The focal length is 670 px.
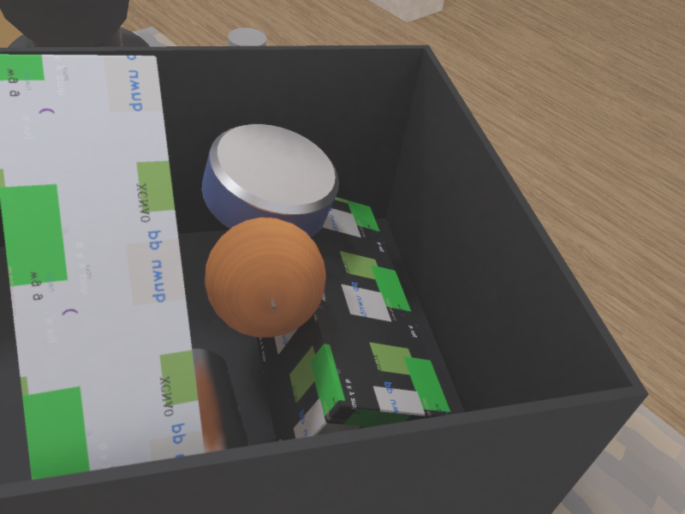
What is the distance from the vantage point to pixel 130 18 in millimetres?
2652

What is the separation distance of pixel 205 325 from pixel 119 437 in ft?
0.791

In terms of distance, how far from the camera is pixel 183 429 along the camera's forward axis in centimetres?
26.4

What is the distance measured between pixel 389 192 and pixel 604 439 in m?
0.311

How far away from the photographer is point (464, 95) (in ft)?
8.385

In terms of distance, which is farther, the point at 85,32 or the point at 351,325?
the point at 85,32

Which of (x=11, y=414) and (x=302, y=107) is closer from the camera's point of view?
(x=11, y=414)

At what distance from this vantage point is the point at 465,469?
302mm

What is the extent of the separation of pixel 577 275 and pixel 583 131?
30.80 inches

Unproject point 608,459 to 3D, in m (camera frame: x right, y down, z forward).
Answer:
(0.184, 0.140, 0.463)

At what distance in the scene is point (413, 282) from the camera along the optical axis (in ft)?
1.790

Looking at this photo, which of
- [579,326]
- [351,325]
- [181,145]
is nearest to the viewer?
[579,326]

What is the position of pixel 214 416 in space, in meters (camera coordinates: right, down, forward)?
(-0.071, 0.088, 0.370)

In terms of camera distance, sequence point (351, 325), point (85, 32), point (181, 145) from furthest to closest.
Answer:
point (85, 32) → point (181, 145) → point (351, 325)

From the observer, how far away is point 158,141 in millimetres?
270

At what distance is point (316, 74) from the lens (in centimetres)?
47.8

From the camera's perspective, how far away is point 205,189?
42.0 cm

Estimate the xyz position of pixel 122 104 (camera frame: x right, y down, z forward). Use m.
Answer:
(-0.087, -0.061, 0.266)

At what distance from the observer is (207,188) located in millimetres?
417

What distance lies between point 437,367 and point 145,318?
0.280 meters

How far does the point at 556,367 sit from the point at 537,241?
6.8cm

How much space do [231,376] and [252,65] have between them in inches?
8.50
